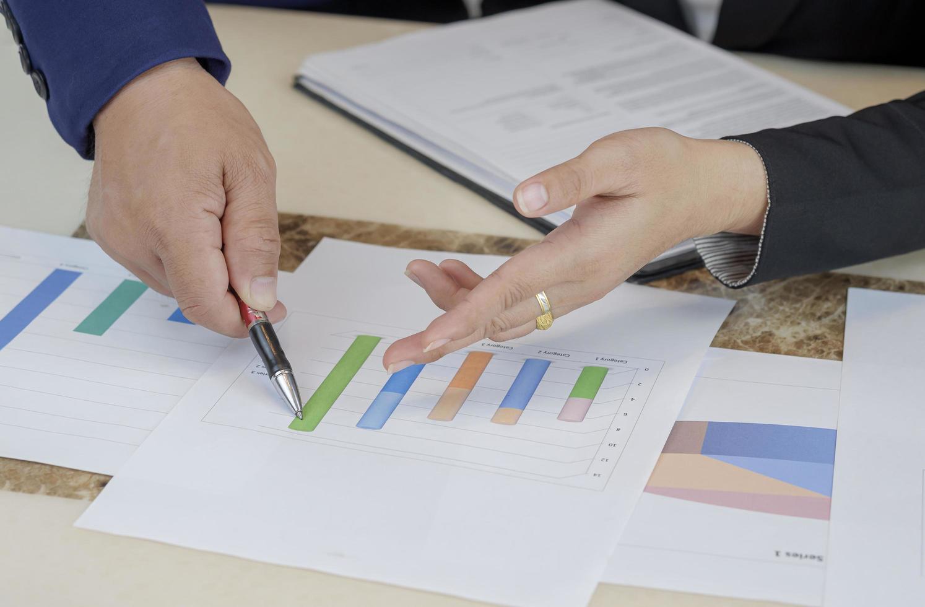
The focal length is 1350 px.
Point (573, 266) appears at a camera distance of 58 cm.
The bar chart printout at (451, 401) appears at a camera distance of 58 cm.
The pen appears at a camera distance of 58 cm.
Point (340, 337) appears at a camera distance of 62 cm.
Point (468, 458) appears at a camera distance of 55 cm.
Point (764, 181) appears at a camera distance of 63 cm.
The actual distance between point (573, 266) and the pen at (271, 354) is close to 14 cm.
